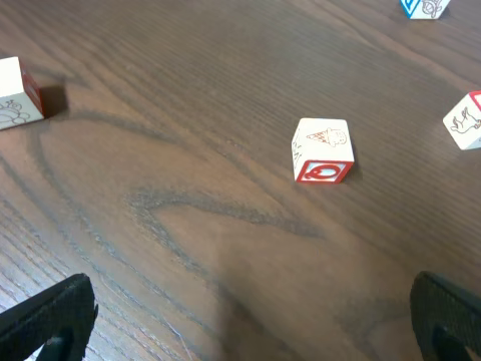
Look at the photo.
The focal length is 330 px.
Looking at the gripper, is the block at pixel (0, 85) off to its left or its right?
left
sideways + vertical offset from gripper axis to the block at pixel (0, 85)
left: 14.8 centimeters and up: 4.2 centimeters
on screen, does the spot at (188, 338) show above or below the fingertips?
below
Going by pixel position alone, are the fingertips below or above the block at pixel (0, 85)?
below
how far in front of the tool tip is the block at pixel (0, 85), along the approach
12.5 centimeters
